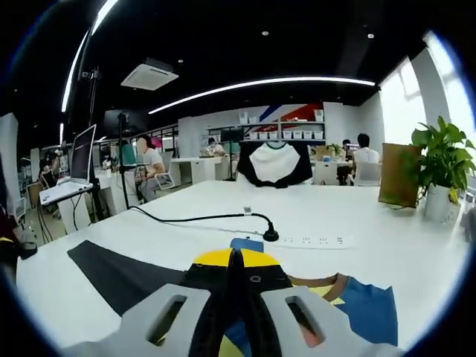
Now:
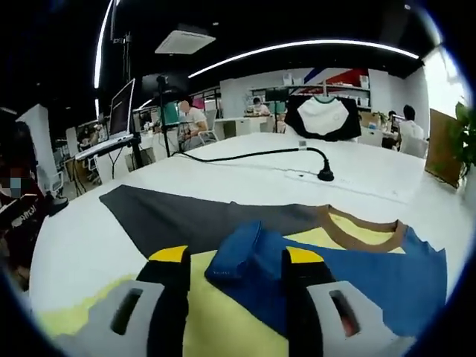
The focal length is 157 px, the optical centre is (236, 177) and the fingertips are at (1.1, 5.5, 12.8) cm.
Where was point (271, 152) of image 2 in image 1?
[219, 217]
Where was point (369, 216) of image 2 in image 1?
[309, 272]
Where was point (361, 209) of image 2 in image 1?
[302, 266]
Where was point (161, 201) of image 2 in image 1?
[125, 264]
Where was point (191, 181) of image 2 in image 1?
[150, 245]
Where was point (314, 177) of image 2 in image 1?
[260, 237]
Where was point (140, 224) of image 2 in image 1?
[110, 286]
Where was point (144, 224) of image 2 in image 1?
[113, 286]
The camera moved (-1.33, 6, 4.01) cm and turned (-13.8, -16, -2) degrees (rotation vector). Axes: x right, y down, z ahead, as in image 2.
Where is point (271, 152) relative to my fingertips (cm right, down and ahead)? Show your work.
Same point in image 1: (219, 217)
Lens distortion: small
With the camera's turn undone = (219, 217) rotated by (13.8, 16, 2) degrees = (263, 178)
Shift in y = 178 - 152 = 26 px
Pixels from centre = 178 - 177 = 1 px
Depth = (focal length × move down - pixels from centre × move ahead) / shift = (157 × 6 - 1 × 4.01) / 26 = (942 - 4.01) / 26 = 937.99 / 26 = 36.1 cm
Right of the camera ≈ 8.1 cm
Down from the camera ≈ -5.9 cm
Offset = (right, down, depth) - fingertips = (8.1, -5.9, 36.1) - (1.1, 5.5, 12.8) = (7.0, -11.4, 23.3) cm
Is that point where the fingertips would close? no
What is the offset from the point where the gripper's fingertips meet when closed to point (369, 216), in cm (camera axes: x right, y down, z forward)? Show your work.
Same point in image 1: (309, 272)
Lens distortion: too large to triangulate
Depth by eye ≈ 16.4 cm
Right of the camera ≈ 19.5 cm
Down from the camera ≈ 5.8 cm
Offset = (right, down, depth) - fingertips = (19.5, 5.8, 16.4) - (1.1, 5.5, 12.8) = (18.4, 0.3, 3.6) cm
Is that point where the fingertips would close? no
